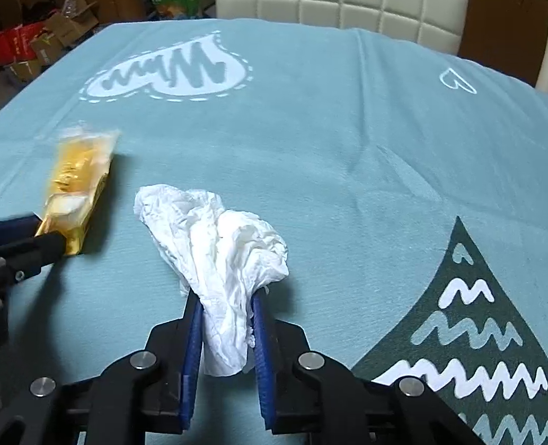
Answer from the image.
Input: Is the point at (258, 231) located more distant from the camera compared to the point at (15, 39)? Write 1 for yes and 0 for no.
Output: 0
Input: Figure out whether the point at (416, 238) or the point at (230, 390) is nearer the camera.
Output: The point at (230, 390)
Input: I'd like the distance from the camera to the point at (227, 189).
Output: 18.0 centimeters
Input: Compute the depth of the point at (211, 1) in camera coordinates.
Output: 256.3 centimeters
